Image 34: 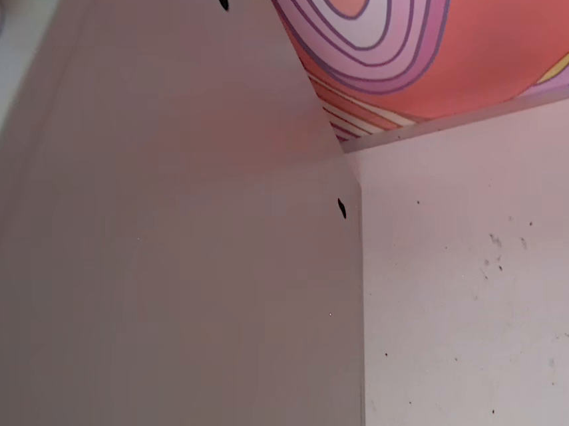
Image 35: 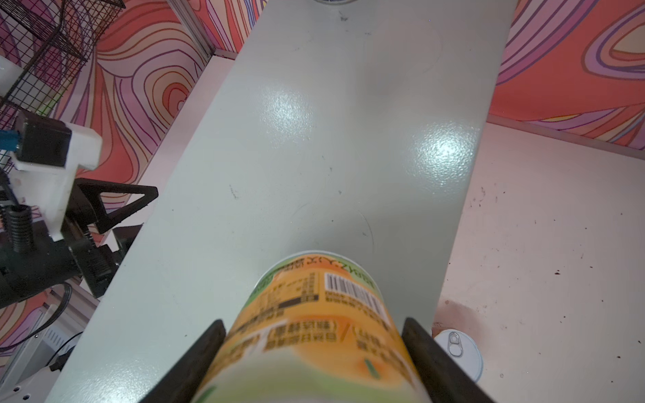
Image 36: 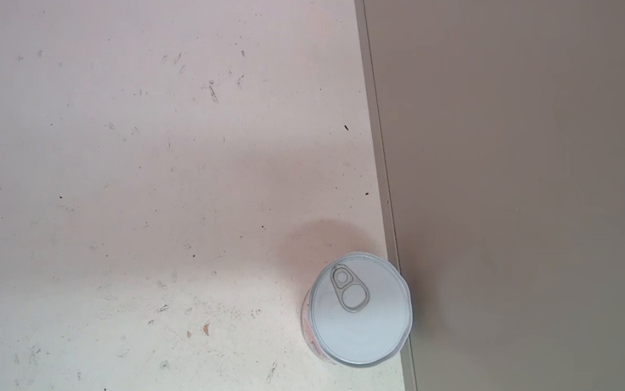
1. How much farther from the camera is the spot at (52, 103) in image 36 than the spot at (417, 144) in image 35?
18.2cm
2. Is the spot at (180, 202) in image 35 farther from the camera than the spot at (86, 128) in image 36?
No
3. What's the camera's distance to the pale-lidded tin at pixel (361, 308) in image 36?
Approximately 24.5cm
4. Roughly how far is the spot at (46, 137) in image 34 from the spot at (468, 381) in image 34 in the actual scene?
Approximately 35.2cm
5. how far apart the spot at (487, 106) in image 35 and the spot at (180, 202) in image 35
Approximately 23.4cm
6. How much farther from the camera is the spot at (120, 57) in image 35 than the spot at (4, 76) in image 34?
36.8cm
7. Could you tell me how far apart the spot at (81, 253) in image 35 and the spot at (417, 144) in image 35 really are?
Approximately 28.5cm
